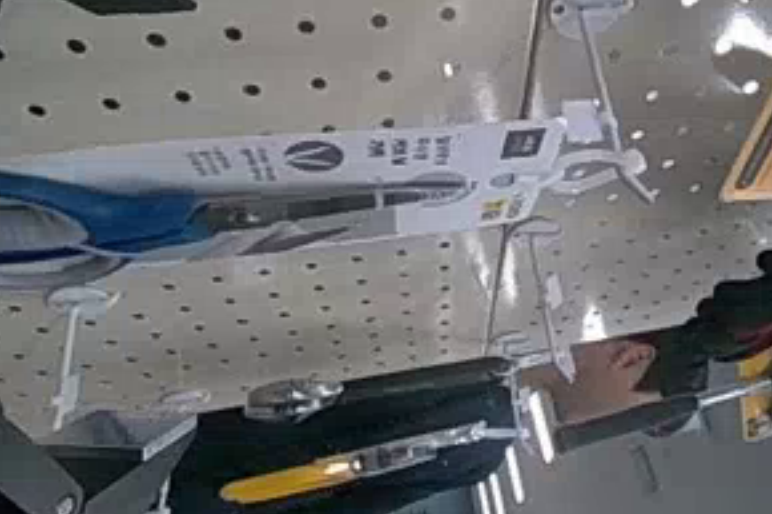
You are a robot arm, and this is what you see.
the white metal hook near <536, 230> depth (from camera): 0.385 m
